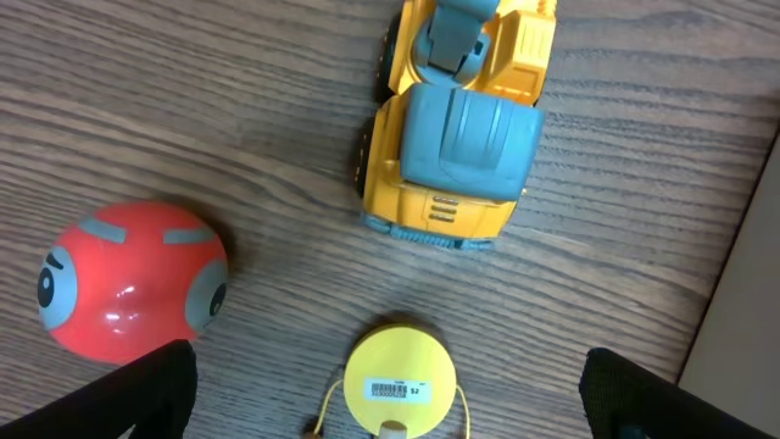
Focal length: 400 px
Question: If the end effector travels 20 mm straight along where it's pointed, does it stop short of the toy located at 134,276?
Answer: yes

Question: how far up or down should you move the gripper, in its own frame, to line up on the toy located at 134,276? No need to be exact.
Answer: up 4 mm

Question: How far to the side of the end effector does the toy located at 134,276 lie? No need to be exact.
Answer: left 79 mm

